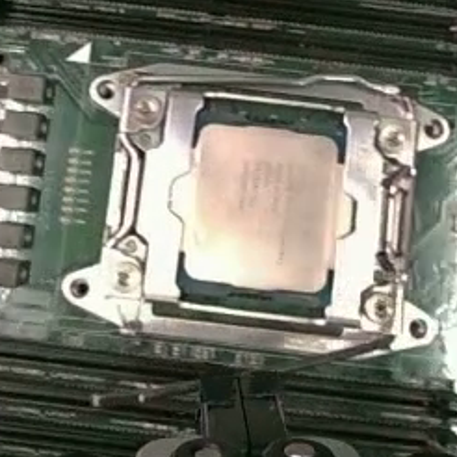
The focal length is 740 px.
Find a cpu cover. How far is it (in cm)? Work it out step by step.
Pixel: (145, 153)
Edge pixels: (111, 200), (411, 222)
Size in pixels = sqrt((411 - 111)^2 + (222 - 200)^2) = 301 px
Real size: about 8.2 cm
Distance from the camera = focal length * real size / size in pixels = 740 * 8.2 / 301 = 20.2 cm
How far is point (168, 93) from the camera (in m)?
0.206
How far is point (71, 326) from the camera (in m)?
0.202
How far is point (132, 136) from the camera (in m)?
0.207
